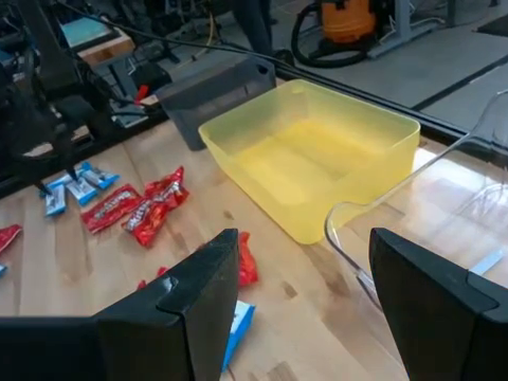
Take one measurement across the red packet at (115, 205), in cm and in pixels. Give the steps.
True size ≈ 7.3 cm
Opposite edges: (87, 225), (135, 191)
Size in the image = √((135 - 87)² + (225 - 191)²) = 59 px
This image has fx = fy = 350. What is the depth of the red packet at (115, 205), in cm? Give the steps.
Distance from the camera = focal length × true size / size in the image = 350 × 7.3 / 59 = 43.3 cm
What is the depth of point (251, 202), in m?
0.41
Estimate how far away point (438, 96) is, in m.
1.87
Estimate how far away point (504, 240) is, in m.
0.31
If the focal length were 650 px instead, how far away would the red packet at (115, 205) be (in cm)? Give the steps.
Distance from the camera = focal length × true size / size in the image = 650 × 7.3 / 59 = 80.4 cm
